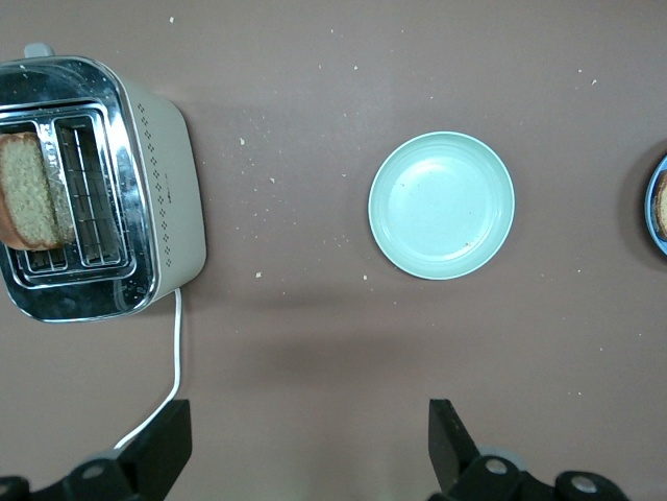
In this image, would the bread at pixel (31, 227) be right or left of the blue plate at pixel (441, 203)? Return JSON.
Answer: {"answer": "left"}
In the wrist camera image, does the toaster at pixel (117, 150) need to be moved right or left to be at the blue plate at pixel (441, 203)? Return JSON.
Answer: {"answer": "right"}
In the image, going from the bread at pixel (31, 227) to the toaster at pixel (117, 150), is the direction up or down? Return JSON.
Answer: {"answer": "up"}
